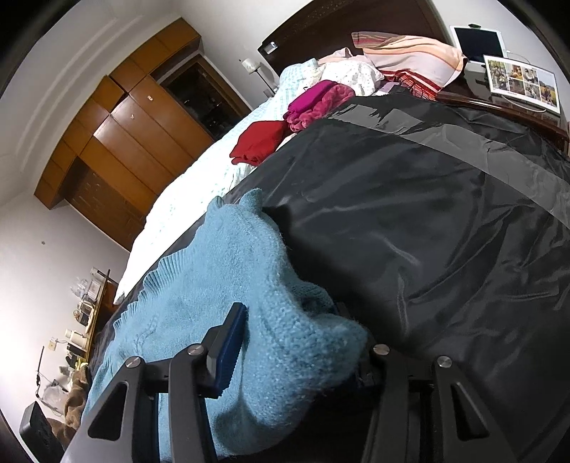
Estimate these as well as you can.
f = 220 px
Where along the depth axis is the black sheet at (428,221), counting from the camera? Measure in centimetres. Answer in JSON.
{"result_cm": 11.9}
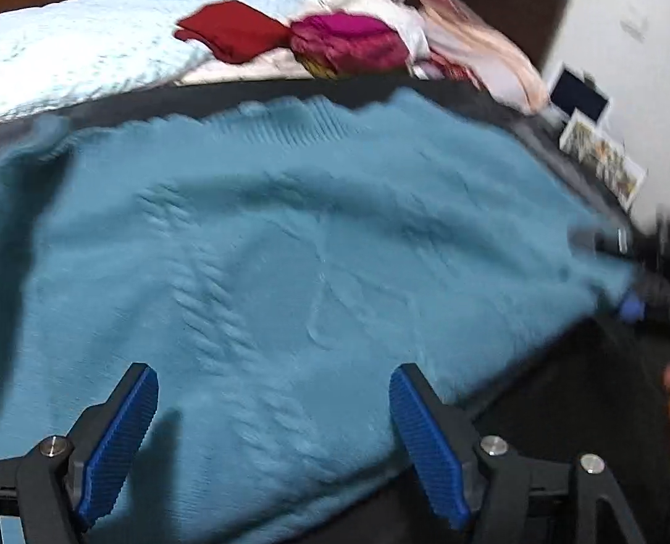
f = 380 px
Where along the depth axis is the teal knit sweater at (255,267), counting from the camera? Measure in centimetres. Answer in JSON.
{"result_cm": 18.4}
